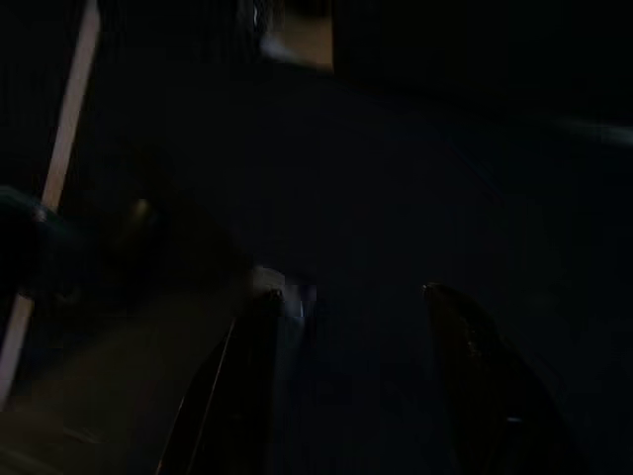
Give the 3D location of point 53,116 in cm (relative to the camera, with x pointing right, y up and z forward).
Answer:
(-43.2, 19.3, 65.3)

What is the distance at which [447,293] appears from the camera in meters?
0.096

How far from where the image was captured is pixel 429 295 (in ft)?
0.332

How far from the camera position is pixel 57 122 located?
65.4 cm

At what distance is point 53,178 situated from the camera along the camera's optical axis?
0.636m

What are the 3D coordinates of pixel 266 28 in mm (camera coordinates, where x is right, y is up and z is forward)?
(-80, 331, 641)

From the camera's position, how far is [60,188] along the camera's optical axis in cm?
63.5

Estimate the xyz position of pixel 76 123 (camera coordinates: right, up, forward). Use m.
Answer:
(-0.395, 0.182, 0.655)

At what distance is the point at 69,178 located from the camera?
0.641 metres

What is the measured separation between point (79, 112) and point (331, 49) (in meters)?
0.426

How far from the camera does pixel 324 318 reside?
56.8 centimetres

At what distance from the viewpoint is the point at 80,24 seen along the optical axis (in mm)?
669

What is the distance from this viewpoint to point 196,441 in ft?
0.205
